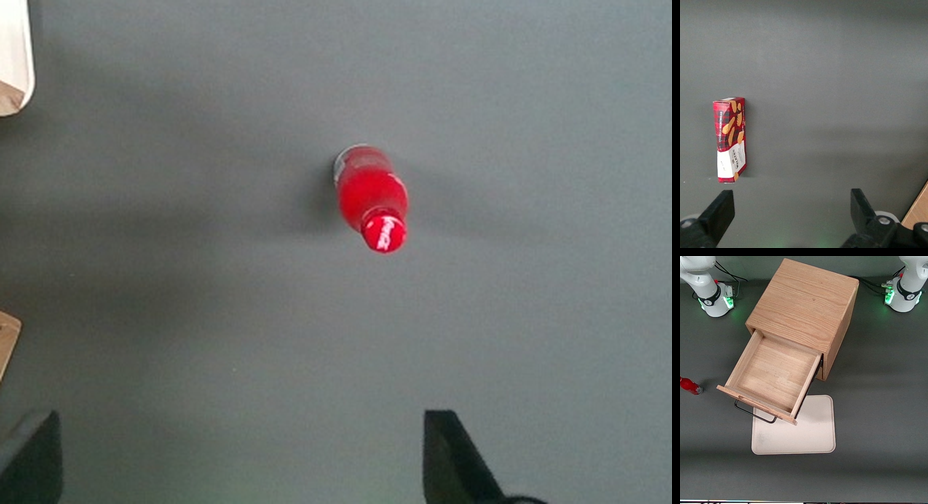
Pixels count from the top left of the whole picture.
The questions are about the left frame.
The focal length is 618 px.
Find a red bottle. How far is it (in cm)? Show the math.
Location: (374, 201)
Edge pixels: (337, 199), (408, 199)
Apparent span = 408 - 337 = 71 px
Real span ≈ 5.3 cm
Distance = focal length · real span / apparent span = 618 · 5.3 / 71 = 46.1 cm
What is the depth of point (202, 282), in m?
0.614
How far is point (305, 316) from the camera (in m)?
0.619
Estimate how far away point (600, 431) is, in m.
0.641
